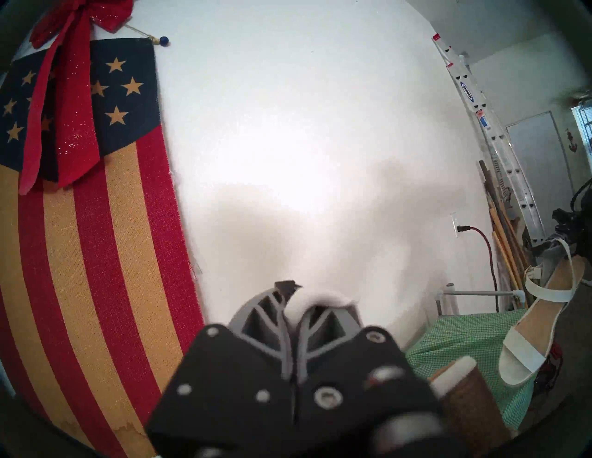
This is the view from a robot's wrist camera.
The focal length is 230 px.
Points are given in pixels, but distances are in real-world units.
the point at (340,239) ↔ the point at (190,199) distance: 0.35 metres
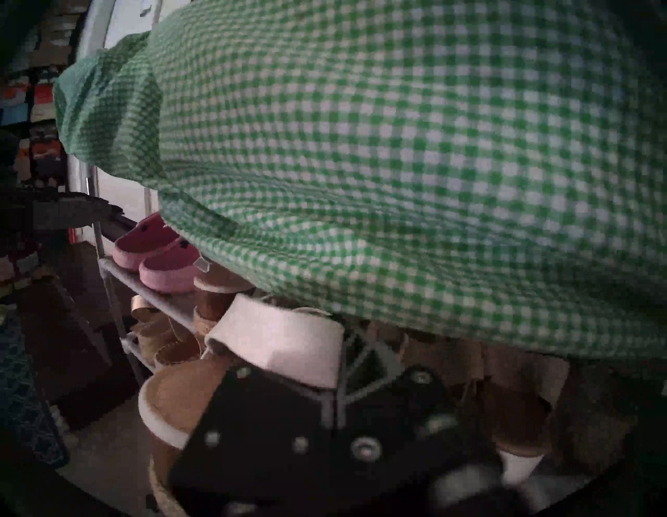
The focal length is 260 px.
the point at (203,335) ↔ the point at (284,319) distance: 0.19 metres
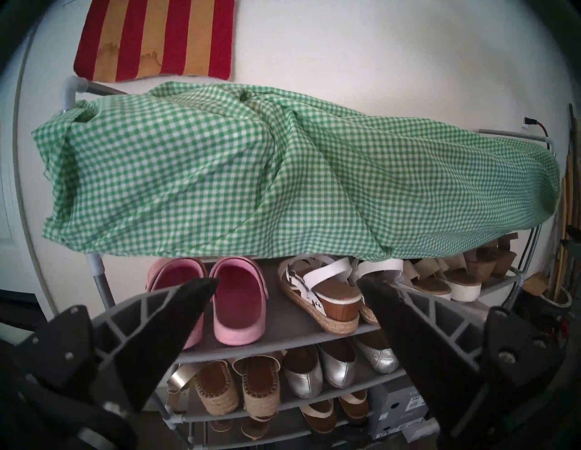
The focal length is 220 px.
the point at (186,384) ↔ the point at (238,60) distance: 0.62 metres
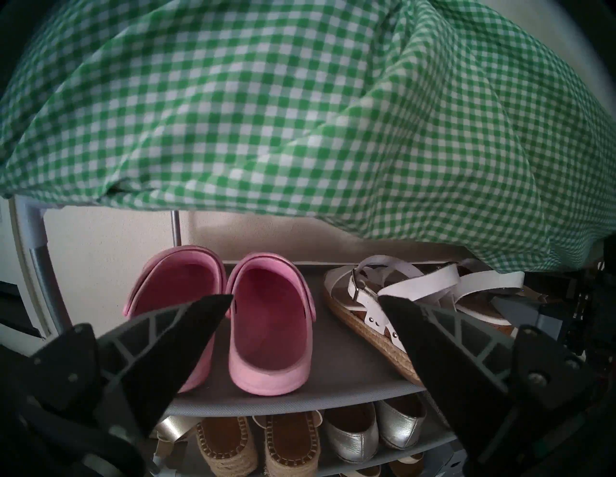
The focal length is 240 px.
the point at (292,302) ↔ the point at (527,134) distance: 0.26 metres
